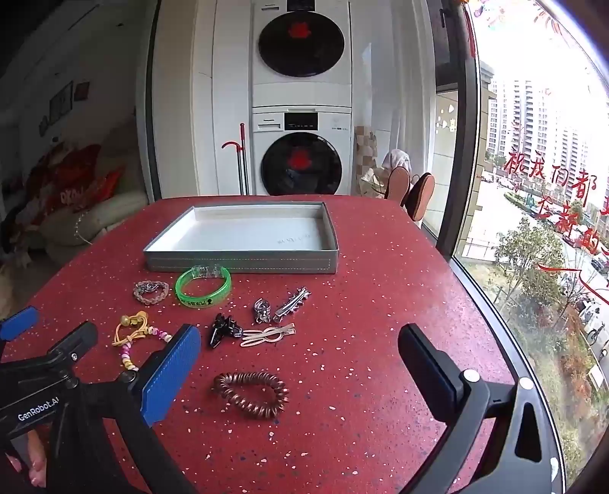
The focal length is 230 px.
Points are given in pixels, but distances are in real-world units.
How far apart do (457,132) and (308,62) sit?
893 mm

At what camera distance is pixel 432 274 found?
30.9cm

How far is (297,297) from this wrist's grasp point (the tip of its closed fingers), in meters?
0.135

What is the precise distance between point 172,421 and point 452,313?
314 millimetres

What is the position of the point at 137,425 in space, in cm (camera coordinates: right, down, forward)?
(-4.4, 4.5, 4.0)

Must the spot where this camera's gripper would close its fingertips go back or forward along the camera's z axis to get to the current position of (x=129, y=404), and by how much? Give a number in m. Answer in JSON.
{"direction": "back", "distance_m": 0.082}

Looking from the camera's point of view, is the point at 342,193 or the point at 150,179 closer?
the point at 150,179

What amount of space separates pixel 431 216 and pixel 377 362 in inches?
62.02

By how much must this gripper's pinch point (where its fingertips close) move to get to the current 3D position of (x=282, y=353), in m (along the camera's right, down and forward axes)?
(-0.016, 0.051, 0.077)

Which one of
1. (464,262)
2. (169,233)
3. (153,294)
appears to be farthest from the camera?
(464,262)

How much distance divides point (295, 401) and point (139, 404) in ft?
0.458

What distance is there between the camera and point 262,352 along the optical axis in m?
0.206

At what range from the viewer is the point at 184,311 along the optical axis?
0.249 meters

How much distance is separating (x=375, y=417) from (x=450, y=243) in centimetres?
116.8

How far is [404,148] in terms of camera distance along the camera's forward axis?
3.671 feet

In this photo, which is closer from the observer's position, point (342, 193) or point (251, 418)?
point (251, 418)

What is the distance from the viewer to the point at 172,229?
0.392 metres

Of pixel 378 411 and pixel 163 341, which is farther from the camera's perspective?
pixel 163 341

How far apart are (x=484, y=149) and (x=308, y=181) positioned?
3.394 feet

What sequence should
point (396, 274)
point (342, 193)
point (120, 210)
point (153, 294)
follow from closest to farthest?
point (153, 294) → point (396, 274) → point (120, 210) → point (342, 193)

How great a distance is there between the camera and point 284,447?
12.8cm

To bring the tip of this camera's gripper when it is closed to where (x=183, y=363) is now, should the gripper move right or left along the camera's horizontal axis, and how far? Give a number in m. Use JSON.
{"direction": "left", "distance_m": 0.052}

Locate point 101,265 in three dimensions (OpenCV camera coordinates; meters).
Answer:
(-0.381, 0.010, 0.334)

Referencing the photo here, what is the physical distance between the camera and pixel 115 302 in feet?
0.824

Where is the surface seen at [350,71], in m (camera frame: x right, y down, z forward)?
(0.305, -1.101, 1.011)

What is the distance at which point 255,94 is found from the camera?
3.666ft

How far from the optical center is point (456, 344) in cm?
19.8
